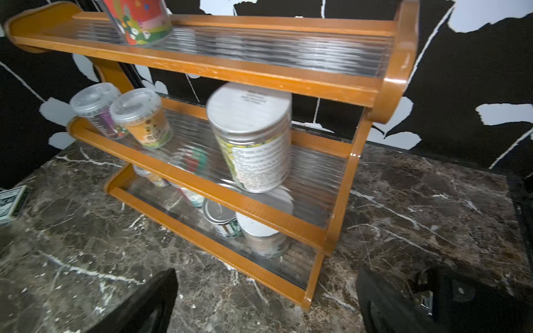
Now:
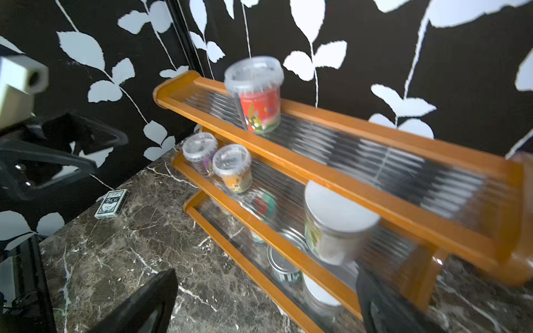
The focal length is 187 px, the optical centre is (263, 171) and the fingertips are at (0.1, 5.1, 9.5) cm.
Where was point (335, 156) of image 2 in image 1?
[243, 53]
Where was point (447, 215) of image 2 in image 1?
[338, 73]
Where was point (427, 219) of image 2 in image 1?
[317, 76]
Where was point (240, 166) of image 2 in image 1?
[146, 109]
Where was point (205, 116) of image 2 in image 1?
[77, 42]
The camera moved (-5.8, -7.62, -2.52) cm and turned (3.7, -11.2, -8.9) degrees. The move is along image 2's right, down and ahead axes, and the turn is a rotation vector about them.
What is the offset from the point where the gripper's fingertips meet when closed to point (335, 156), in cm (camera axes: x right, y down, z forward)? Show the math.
Match in image 1: (243, 53)
Lens distortion: small
Corrected for the turn = (243, 53) rotated by (-3.7, 11.2, 8.9) degrees = (297, 70)
Disparity in y = 70 - 156 = -86 px
Pixels from centre = 70 - 171 = -101 px
Depth = (focal length * move down - pixels from centre * move ahead) / disparity = (187 * (-7.62) - (-101) * (-2.52)) / (-86) = (-1424.94 - 254.52) / (-86) = -1679.46 / (-86) = 19.5 cm
Right of the camera ≈ 7.5 cm
Down from the camera ≈ -1.4 cm
Offset = (right, down, depth) - fingertips = (7.5, -1.4, 19.5) - (0.1, 5.1, 9.5) = (7.4, -6.5, 10.0) cm
Would closing now pinch that exact spot? no
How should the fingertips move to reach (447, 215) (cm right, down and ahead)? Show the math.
Match in image 1: (338, 73)
Lens distortion: small, but non-square pixels can throw off triangulation
Depth ≈ 14.5 cm
Right of the camera ≈ 14.3 cm
Down from the camera ≈ 3.2 cm
Offset = (right, down, depth) - fingertips = (14.3, 3.2, 14.5) - (0.1, 5.1, 9.5) = (14.2, -1.9, 5.0) cm
Would closing now pinch that exact spot? no
